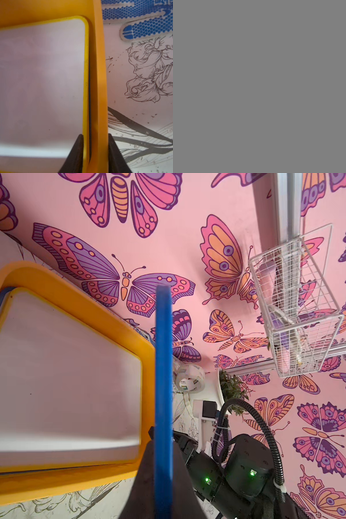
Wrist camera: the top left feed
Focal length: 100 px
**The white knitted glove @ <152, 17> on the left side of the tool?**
Nope.

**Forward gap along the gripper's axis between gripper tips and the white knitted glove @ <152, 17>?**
About 118 millimetres.

